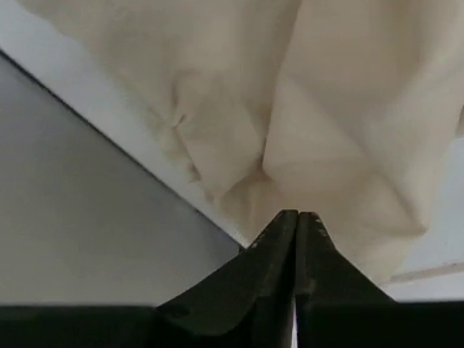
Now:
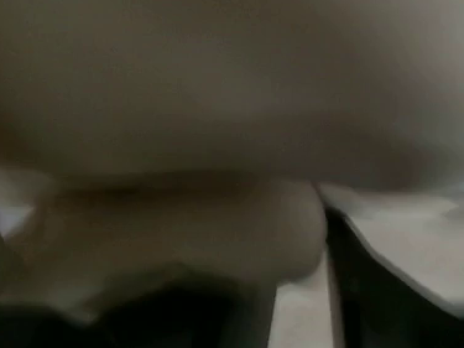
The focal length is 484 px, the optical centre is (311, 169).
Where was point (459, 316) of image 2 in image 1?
on the gripper
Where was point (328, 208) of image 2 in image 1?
moved
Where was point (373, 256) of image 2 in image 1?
on the gripper
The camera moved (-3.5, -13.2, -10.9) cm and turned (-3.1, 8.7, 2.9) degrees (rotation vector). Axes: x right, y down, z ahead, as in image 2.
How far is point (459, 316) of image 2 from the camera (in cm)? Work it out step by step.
Match in image 1: it moves with the camera, so can't triangulate
Estimated depth ≈ 3.3 cm
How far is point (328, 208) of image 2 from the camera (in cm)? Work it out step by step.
Match in image 1: it moved, so can't triangulate
Estimated depth ≈ 15.0 cm
